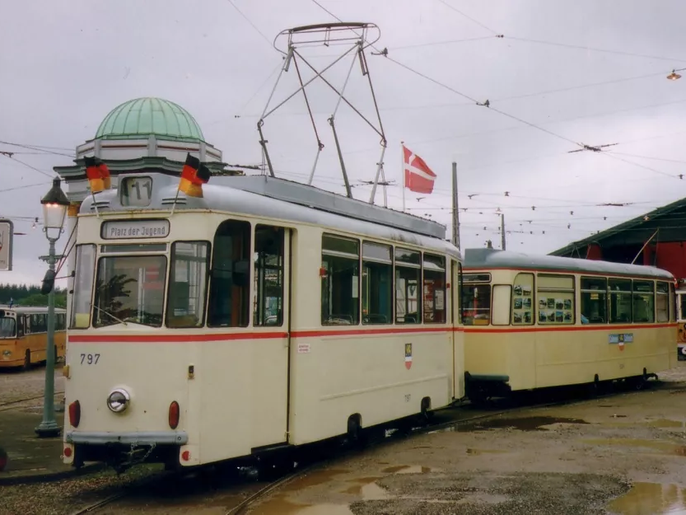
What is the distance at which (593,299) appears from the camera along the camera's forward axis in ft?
62.5

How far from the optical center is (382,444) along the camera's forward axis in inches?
493

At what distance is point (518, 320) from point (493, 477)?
299 inches

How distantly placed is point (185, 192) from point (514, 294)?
32.3ft

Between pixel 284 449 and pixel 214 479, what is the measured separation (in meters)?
0.87

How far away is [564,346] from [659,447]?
634 centimetres

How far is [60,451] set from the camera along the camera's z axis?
38.1 feet

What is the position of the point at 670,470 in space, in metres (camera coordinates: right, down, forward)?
(3.83, 2.50, 10.02)

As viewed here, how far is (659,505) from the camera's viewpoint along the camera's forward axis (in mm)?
8296

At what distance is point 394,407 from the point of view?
479 inches

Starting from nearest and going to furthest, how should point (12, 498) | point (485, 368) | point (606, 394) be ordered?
point (12, 498), point (485, 368), point (606, 394)

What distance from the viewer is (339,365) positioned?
1057 cm

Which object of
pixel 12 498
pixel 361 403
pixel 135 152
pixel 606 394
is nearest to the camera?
pixel 12 498

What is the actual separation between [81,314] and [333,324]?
10.2 feet

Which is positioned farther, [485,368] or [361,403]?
[485,368]

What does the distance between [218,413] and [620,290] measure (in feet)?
45.8

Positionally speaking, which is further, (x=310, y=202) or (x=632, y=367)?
(x=632, y=367)

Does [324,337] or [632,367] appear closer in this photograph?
[324,337]

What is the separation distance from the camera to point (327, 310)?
10.4 metres

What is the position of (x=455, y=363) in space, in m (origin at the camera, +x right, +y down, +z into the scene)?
(1.92, 1.81, 14.58)

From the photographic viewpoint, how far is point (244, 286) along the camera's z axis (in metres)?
9.03

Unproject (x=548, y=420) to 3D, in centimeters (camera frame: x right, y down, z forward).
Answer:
(355, 283, 1486)

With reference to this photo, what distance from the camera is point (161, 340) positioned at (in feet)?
27.5
